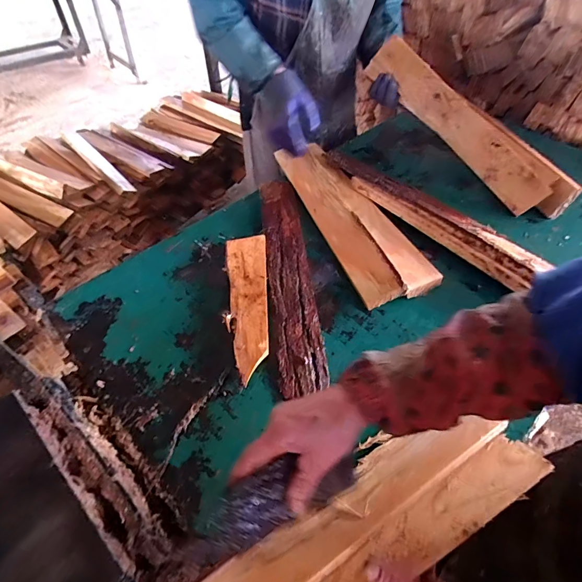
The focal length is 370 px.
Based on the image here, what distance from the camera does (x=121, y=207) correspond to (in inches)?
55.21

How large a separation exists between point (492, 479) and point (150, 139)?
1.693m

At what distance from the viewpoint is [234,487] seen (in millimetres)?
355

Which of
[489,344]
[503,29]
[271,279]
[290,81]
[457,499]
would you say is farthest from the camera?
[503,29]

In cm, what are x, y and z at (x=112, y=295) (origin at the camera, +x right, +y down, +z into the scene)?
(-30.7, 0.8, 63.5)

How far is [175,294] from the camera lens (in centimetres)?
63.2

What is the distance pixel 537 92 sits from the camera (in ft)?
3.413

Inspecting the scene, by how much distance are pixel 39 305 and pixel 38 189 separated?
0.397 metres

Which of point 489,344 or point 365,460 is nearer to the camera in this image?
point 489,344

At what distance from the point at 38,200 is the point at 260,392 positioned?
1.118 m

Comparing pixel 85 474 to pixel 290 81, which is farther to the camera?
pixel 290 81

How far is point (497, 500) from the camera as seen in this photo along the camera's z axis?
0.406 meters

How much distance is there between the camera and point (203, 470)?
459mm

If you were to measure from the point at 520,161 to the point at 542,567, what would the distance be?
674 millimetres

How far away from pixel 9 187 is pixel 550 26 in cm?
169.0

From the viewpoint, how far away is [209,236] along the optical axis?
28.72 inches

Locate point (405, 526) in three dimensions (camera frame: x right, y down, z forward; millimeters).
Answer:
(124, 256, 400)

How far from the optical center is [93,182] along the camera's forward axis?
1.298 meters

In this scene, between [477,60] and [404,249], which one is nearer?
[404,249]

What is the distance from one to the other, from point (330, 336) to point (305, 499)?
0.264 metres

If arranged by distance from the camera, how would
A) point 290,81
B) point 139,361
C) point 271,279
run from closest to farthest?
point 139,361
point 271,279
point 290,81

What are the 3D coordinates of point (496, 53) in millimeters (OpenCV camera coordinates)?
(582, -674, 1046)

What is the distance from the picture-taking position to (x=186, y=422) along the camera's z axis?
1.601 ft
